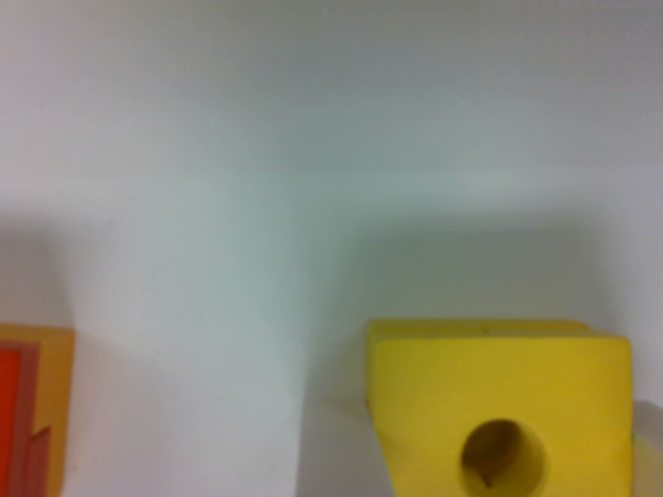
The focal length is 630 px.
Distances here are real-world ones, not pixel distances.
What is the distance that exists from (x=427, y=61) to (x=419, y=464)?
9.3 centimetres

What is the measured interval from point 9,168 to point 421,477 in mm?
115

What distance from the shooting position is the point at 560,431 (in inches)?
4.88

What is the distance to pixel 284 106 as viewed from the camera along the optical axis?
0.153m

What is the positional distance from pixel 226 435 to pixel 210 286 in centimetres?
3.6

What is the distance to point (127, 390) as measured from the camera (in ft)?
0.496

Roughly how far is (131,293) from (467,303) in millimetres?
81

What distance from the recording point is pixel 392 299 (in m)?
0.154

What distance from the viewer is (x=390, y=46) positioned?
6.07 inches

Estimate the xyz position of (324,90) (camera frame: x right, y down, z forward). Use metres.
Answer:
(-0.002, -0.038, 0.153)

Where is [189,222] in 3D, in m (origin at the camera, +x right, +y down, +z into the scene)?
(-0.034, -0.006, 0.152)

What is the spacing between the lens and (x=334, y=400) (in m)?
0.153

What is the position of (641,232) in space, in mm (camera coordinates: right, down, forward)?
(75, -3, 157)

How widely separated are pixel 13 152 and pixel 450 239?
0.106 m

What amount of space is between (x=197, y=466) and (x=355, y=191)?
2.98 inches

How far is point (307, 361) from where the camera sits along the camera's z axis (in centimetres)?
15.3

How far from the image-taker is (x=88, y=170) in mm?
151

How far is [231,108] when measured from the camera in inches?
6.00
